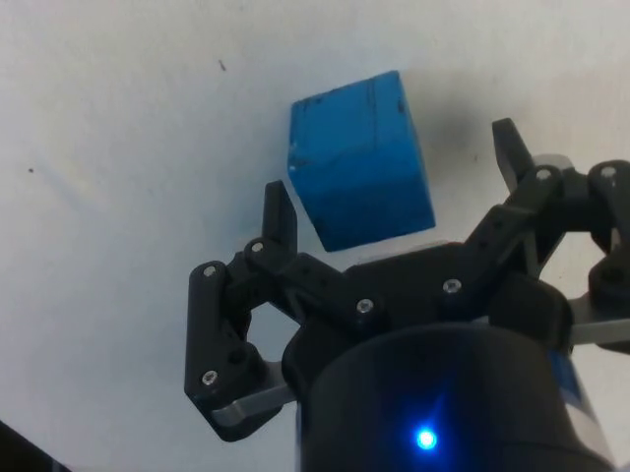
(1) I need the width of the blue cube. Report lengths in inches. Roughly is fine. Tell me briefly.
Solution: 2 inches wide.
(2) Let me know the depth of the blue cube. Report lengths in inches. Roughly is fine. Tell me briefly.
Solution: Roughly 9 inches from the viewpoint.
